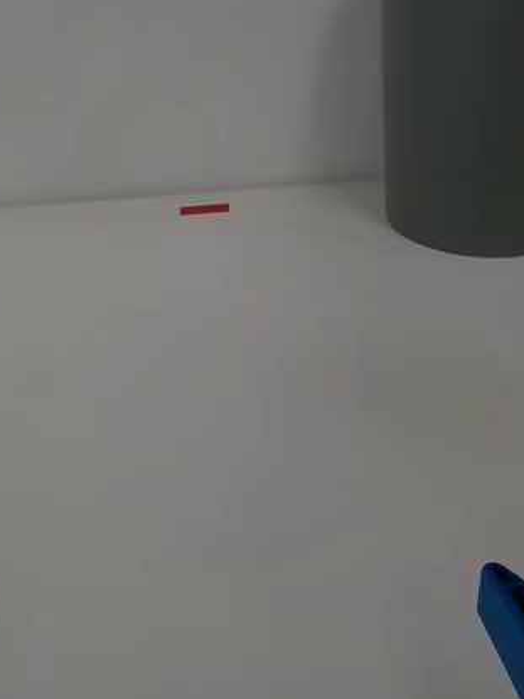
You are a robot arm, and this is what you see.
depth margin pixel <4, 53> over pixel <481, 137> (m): 0.108
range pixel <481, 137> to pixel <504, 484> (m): 0.262
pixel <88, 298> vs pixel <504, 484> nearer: pixel <504, 484>
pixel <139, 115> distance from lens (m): 0.621
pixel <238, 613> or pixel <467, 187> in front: pixel <238, 613>
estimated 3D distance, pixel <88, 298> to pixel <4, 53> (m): 0.251
